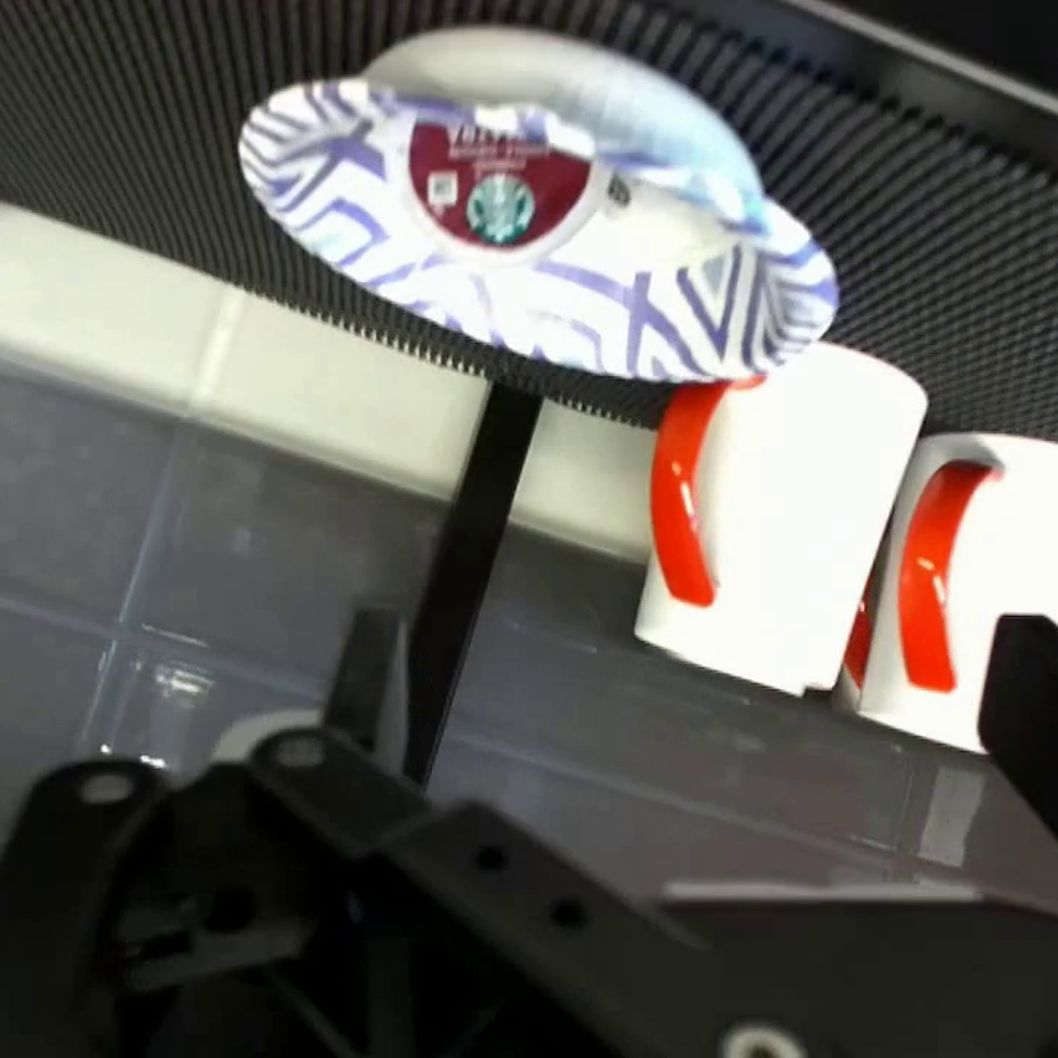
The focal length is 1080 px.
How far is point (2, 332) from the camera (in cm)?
48.7
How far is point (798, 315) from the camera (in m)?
0.250
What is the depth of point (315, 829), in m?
0.102
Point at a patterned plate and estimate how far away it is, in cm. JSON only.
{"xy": [592, 254], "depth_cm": 31.4}
